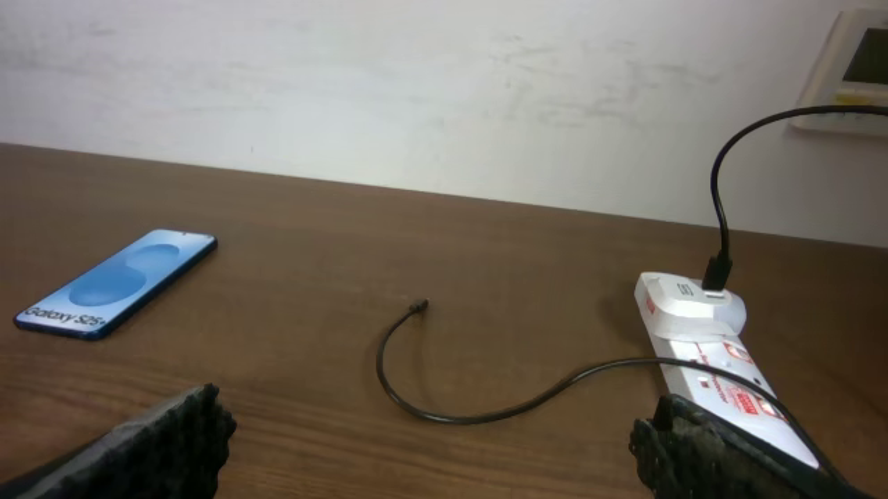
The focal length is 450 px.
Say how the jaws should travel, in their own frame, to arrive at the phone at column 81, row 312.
Left by 0.283 meters, down by 0.120 meters, forward by 0.224 meters
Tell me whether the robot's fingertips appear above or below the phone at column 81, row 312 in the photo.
Below
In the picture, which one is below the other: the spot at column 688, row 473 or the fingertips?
The spot at column 688, row 473
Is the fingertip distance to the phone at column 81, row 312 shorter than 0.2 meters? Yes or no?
No
